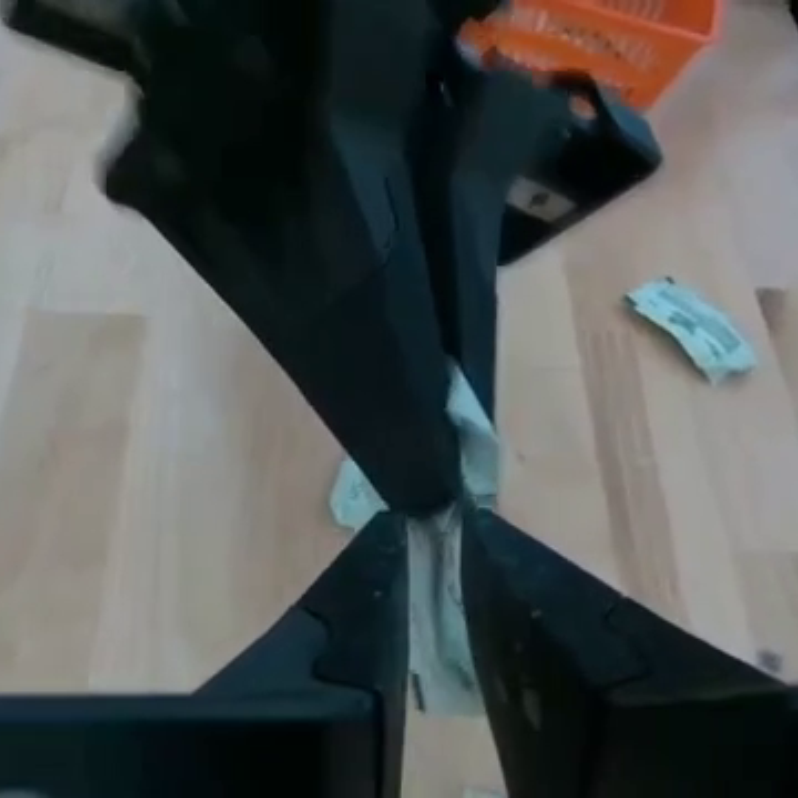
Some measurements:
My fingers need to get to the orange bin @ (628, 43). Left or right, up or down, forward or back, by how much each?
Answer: right: 122 mm, up: 104 mm, forward: 297 mm
